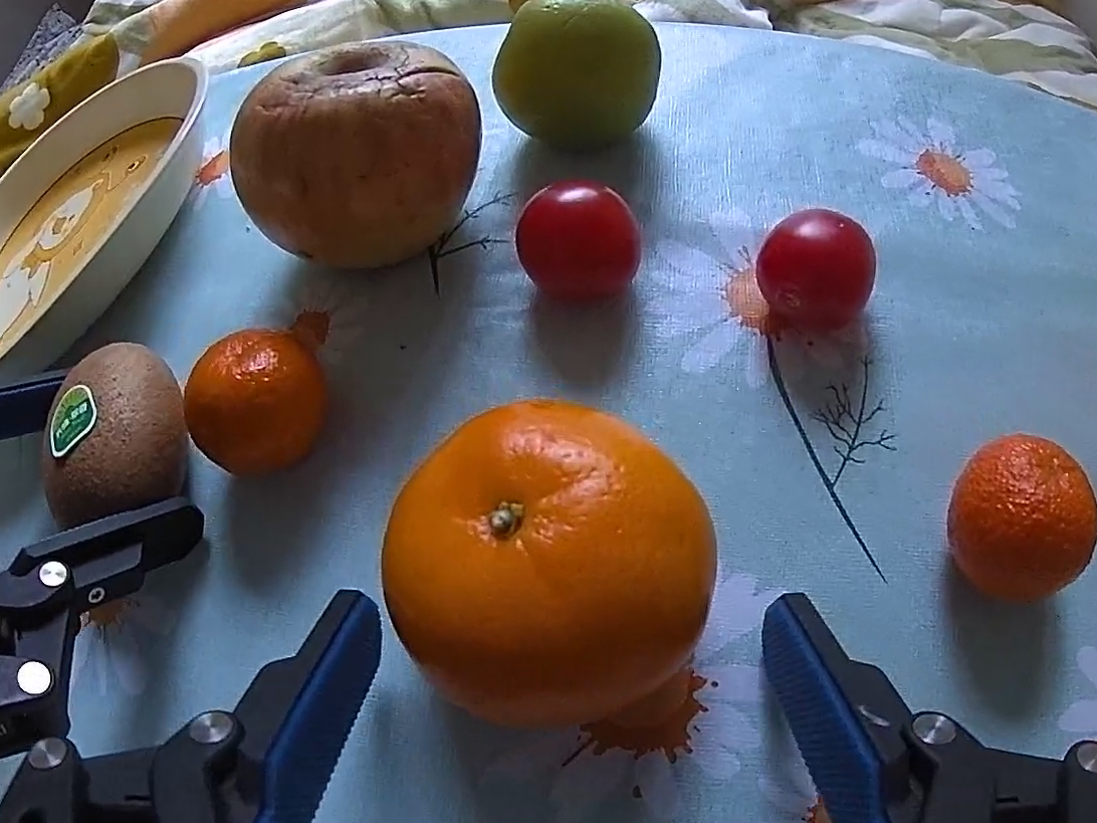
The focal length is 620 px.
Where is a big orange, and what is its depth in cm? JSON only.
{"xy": [551, 559], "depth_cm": 8.7}
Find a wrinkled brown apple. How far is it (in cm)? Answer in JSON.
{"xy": [357, 152], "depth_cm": 12.6}
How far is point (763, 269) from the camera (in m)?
0.141
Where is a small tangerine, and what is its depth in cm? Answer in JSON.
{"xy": [252, 400], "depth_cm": 12.7}
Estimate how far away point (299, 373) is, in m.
0.135
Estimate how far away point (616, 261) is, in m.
0.145
